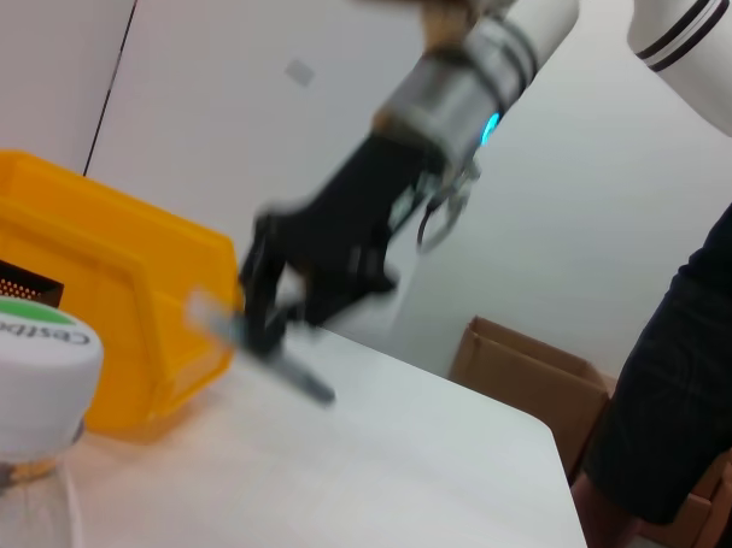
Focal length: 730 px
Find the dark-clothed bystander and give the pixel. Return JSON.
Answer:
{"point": [678, 382]}
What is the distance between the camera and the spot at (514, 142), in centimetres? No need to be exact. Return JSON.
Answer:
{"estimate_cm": 303}
